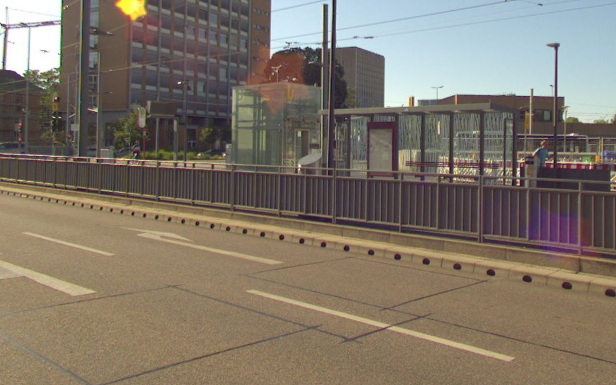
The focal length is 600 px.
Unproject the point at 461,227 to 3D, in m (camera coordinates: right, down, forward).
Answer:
(2.25, 0.50, 8.77)

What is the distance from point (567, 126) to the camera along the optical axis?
2671 inches

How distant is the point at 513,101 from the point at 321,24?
4869cm

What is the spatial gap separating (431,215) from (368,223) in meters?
1.25

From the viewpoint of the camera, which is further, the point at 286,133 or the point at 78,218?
the point at 286,133

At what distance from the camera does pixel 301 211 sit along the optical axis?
36.4ft

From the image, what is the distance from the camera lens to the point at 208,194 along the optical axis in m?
13.1

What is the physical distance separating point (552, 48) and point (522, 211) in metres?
11.7

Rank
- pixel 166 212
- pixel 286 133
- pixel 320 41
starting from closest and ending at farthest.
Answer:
pixel 166 212 → pixel 320 41 → pixel 286 133

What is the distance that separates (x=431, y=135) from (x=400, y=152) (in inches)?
59.6

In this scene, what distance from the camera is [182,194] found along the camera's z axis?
13766mm

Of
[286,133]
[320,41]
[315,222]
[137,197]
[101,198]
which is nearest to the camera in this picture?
[315,222]

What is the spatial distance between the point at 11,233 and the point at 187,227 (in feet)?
10.5

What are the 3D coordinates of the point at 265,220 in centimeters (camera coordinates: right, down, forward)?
(-80, 50, 1185)

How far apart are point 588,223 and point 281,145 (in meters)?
20.7

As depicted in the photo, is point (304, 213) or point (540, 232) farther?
point (304, 213)

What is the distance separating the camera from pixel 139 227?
12.9m

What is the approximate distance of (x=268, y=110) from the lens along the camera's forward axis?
92.0ft

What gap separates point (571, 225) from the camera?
7.68 meters

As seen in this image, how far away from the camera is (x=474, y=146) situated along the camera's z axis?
2051cm

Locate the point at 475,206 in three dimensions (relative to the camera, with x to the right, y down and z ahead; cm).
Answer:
(244, 20, 865)

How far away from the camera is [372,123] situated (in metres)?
23.4

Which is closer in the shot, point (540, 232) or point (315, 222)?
point (540, 232)
